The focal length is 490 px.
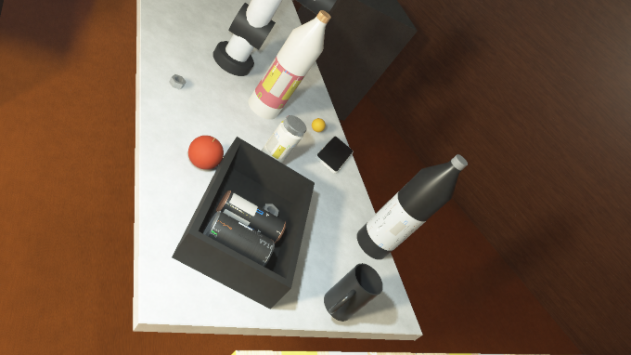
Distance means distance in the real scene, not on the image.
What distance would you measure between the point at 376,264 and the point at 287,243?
0.892ft

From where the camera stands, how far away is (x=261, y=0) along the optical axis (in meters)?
1.186

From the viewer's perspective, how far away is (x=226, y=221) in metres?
0.869

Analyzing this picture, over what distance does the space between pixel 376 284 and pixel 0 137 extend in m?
1.654

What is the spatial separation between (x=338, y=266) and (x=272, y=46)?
82.3cm

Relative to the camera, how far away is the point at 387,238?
110.2 cm

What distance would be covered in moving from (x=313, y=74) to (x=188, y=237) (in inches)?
36.75

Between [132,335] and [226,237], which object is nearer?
[226,237]

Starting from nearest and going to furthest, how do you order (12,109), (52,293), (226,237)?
(226,237) → (52,293) → (12,109)

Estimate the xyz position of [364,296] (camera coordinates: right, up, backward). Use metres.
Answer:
(0.090, -0.220, -0.909)

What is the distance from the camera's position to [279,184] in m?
1.081

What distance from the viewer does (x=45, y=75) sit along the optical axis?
7.158 ft

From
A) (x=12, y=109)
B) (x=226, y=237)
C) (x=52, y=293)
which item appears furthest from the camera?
(x=12, y=109)

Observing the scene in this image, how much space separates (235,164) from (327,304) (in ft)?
1.165

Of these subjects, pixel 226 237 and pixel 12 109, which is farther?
pixel 12 109

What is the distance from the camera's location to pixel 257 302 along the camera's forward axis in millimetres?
880

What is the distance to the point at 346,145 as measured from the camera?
4.602 feet

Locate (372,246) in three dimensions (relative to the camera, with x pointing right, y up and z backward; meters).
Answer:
(0.131, -0.159, -1.128)

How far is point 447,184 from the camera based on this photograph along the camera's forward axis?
3.313 ft

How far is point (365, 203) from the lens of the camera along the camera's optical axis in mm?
1275

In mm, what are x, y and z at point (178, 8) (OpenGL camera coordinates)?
(-401, 494, -1399)

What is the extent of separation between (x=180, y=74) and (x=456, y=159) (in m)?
0.690
